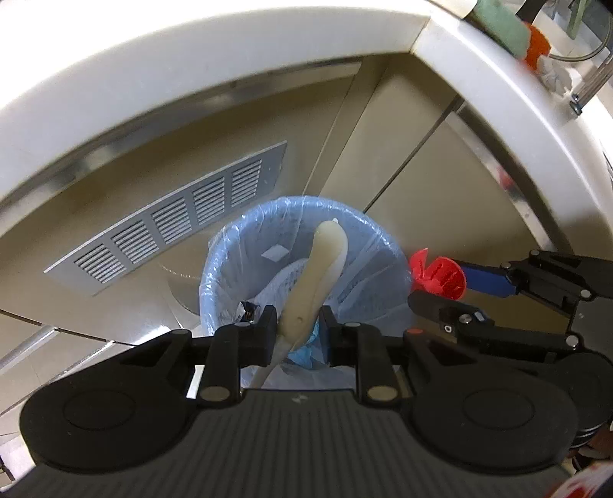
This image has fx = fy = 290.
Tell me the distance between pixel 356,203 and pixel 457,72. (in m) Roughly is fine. 0.23 m
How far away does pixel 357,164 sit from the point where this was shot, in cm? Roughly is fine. 33 cm
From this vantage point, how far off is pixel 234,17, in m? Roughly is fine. 0.08 m
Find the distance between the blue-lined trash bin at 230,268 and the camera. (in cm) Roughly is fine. 31 cm
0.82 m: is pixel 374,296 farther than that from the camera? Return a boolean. false
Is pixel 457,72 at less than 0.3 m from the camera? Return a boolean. true
